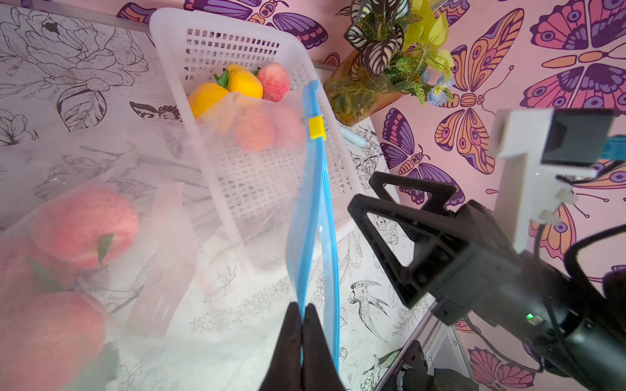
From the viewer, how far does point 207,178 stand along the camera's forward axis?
253 mm

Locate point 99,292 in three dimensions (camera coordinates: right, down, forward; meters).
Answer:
(-0.232, 0.108, 0.250)

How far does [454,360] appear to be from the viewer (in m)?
0.636

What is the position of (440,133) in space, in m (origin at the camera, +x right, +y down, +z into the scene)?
(0.379, -0.150, 0.603)

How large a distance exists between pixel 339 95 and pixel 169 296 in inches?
21.68

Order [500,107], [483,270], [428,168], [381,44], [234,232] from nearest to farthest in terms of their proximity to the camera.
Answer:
[483,270], [234,232], [381,44], [500,107], [428,168]

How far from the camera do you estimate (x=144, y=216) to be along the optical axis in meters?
0.293

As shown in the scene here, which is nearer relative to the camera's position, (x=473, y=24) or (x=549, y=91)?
(x=549, y=91)

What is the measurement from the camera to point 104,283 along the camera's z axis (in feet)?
0.834

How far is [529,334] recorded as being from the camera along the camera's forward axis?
155mm

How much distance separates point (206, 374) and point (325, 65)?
0.718m

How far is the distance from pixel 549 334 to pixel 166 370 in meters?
0.372

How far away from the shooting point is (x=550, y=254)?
1.611 ft

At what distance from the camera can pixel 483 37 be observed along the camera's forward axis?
1.674ft

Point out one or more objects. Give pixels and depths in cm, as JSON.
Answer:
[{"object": "zip-top bag", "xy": [170, 237], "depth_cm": 30.5}, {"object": "basket", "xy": [233, 44], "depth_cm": 35.5}]

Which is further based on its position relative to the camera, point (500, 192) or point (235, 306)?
point (235, 306)

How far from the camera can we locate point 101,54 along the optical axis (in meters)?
0.312

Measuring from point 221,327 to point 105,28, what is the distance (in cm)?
44.5
